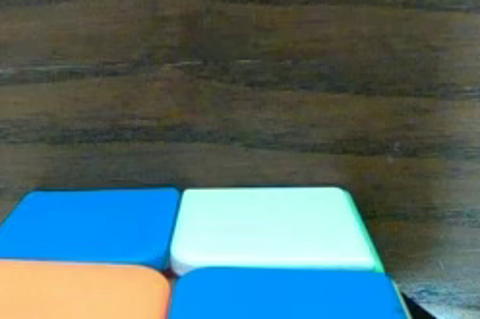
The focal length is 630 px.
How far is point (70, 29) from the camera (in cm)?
9.4
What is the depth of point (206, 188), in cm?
9.7
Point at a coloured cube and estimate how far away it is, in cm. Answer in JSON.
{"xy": [291, 227], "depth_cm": 8.1}
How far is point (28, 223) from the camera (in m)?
0.09
